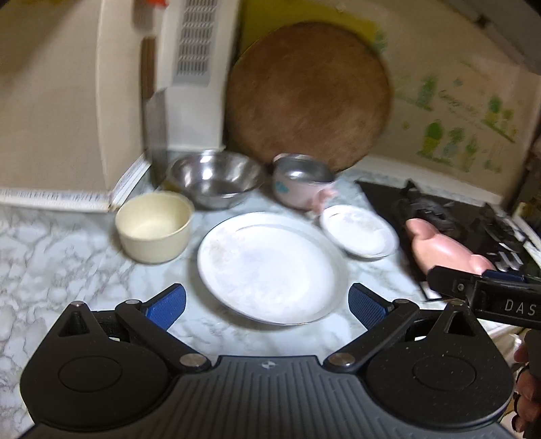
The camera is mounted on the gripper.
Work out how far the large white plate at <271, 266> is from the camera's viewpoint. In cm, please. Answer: 36.8
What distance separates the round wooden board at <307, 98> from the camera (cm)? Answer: 47.8
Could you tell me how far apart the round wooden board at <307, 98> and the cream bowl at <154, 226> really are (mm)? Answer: 390
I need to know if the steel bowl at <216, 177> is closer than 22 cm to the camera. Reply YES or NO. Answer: NO
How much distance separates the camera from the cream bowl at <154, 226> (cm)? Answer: 39.6
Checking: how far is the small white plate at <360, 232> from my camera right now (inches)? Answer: 19.0
